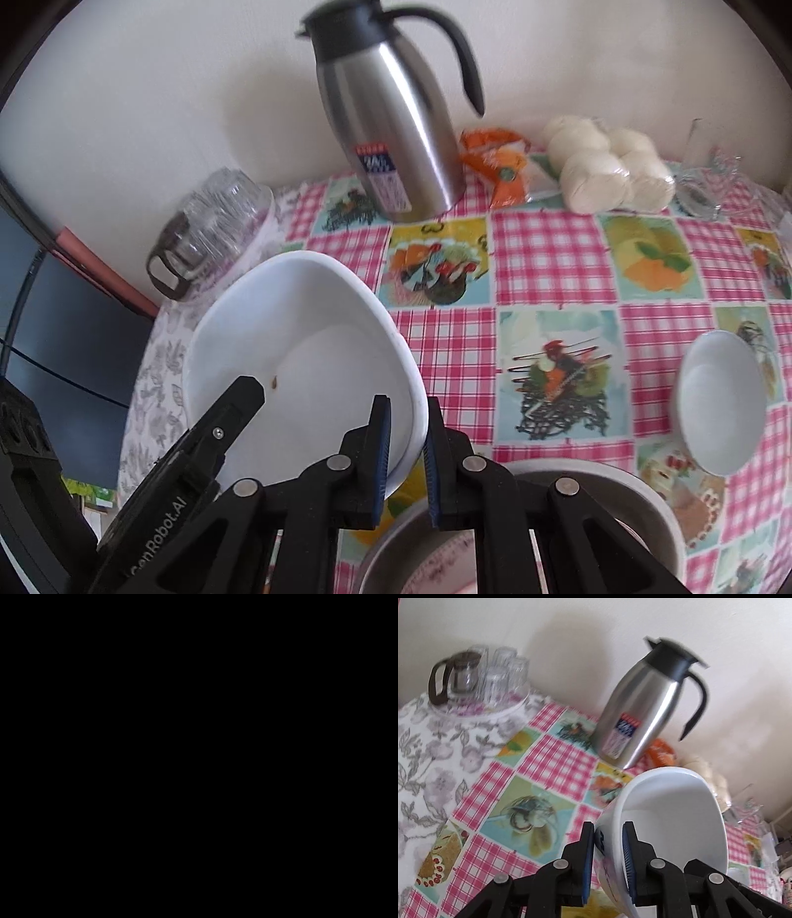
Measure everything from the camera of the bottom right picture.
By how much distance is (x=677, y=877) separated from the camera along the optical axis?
2.41 inches

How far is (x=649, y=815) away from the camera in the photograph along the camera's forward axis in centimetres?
16.5

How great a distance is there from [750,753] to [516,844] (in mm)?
658

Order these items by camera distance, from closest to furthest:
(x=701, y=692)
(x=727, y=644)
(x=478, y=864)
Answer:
(x=478, y=864) → (x=701, y=692) → (x=727, y=644)

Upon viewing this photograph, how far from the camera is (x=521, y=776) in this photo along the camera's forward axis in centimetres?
30.6

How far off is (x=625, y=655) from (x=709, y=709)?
25.8 centimetres

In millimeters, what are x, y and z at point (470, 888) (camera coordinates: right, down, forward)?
(-157, 152, 160)

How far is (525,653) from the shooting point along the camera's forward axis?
18.52 inches

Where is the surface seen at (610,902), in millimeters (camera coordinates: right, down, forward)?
(18, 197, 212)

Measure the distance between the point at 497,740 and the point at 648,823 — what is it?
12.20 inches

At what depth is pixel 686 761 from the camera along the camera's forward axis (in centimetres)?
45.5

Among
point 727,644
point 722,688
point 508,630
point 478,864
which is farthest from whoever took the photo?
point 508,630

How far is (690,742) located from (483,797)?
1.732 feet

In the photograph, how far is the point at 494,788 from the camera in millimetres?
271

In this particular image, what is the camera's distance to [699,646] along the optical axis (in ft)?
1.178

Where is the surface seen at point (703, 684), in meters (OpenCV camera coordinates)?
(0.192, -0.139, 0.292)

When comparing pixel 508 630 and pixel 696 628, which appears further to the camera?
pixel 508 630

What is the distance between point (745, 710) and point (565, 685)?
19.91 inches

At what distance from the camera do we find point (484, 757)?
0.302 meters

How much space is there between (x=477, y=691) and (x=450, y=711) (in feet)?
0.250

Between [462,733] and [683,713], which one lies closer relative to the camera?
[462,733]

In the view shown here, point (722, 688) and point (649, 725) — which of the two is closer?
point (649, 725)

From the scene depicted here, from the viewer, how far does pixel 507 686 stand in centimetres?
38.8
